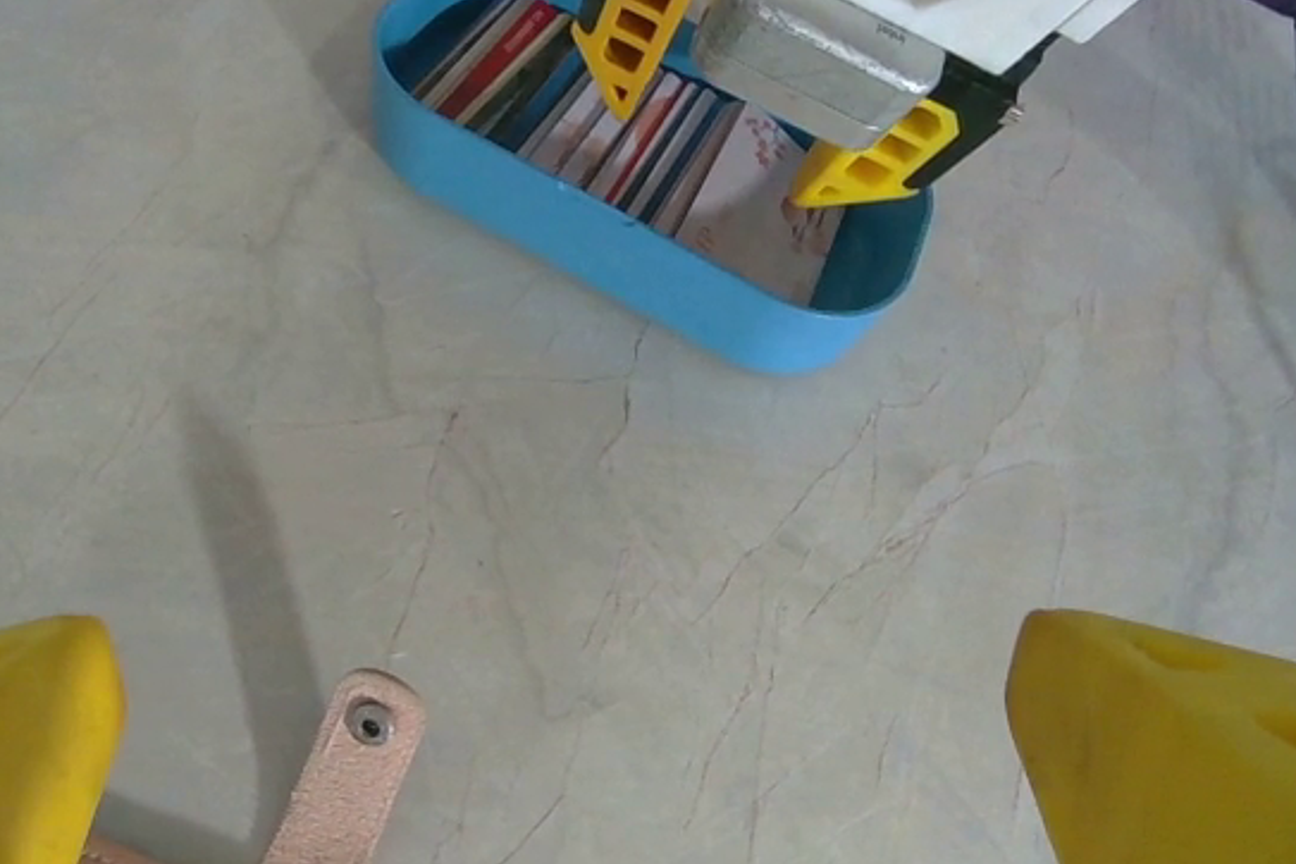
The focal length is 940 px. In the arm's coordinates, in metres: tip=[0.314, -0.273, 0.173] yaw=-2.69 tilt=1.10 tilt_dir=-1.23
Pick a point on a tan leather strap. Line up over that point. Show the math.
Tan leather strap: pixel (342, 791)
Going straight down, the gripper lands at: (424, 857)
Offset right in the picture ≈ -0.020 m
Offset up in the picture ≈ 0.011 m
Picture right, in the arm's axes = (cos(yaw), sin(yaw)) = (cos(-2.69), sin(-2.69)) = (-0.900, -0.436)
Picture up, in the arm's axes = (-sin(yaw), cos(yaw)) = (0.436, -0.900)
Move = offset right × picture right + offset up × picture up = -0.020 × (-0.900, -0.436) + 0.011 × (0.436, -0.900) = (0.023, -0.001) m
New position = tip + move = (0.314, -0.273) + (0.023, -0.001) = (0.337, -0.274) m
Length of the move = √(0.023² + (-0.001)²) = 0.023 m
Lined up to begin with (within 0.02 m)? 0.023 ≥ 0.02, so no
